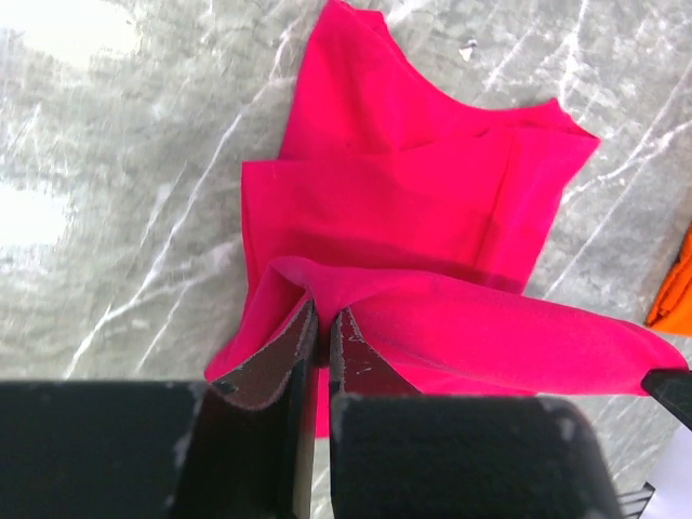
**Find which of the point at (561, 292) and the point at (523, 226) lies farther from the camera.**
The point at (561, 292)

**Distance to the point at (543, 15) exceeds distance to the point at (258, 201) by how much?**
4.0 centimetres

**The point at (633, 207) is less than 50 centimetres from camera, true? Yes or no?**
Yes

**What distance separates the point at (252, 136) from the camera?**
21.6 centimetres

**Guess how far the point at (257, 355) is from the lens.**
9.5 centimetres

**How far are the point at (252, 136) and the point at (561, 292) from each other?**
30.2 centimetres

